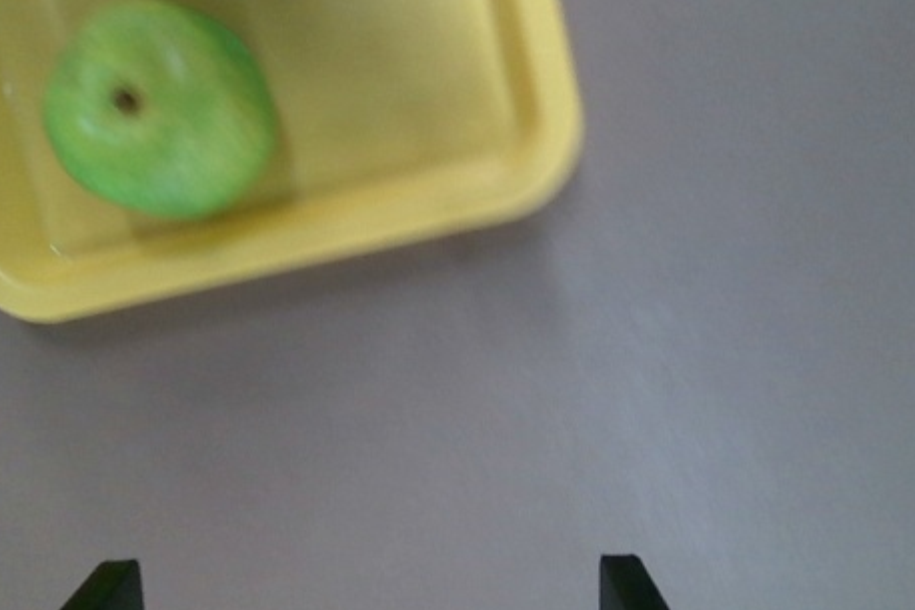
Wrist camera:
The green fruit lies ahead of the gripper tips, along the gripper axis, by 11.1 cm.
Relative to the jaws, the side-to-side position of the green fruit is 7.7 cm to the left.
For pointing at the green fruit, the required shift in the wrist image is up.
